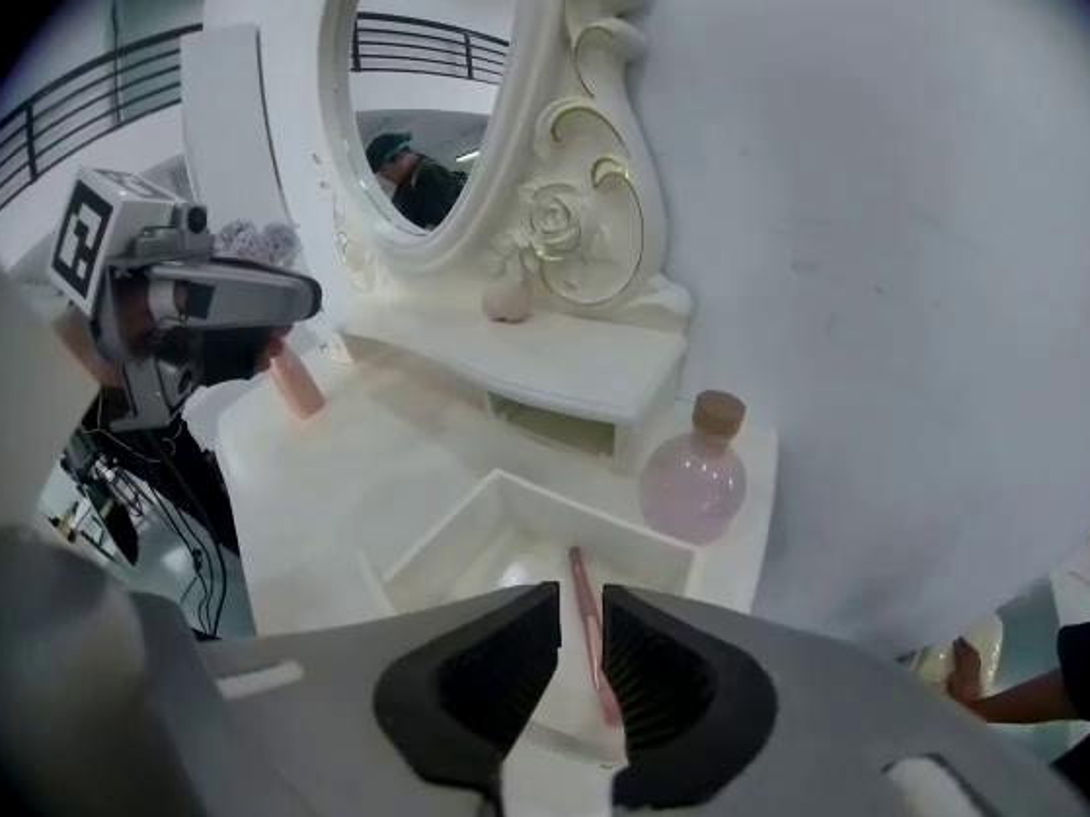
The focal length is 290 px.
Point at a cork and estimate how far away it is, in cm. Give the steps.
Pixel: (720, 414)
Endpoints: (694, 401), (739, 424)
Size in pixels = sqrt((739 - 694)**2 + (424 - 401)**2) = 51 px
True size ~ 3.0 cm
Distance from the camera = focal length * true size / size in pixels = 290 * 3.0 / 51 = 17.1 cm
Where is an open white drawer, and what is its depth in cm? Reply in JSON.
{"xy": [433, 550], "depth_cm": 17.5}
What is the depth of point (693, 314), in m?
0.261
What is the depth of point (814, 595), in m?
0.339
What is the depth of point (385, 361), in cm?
46.1
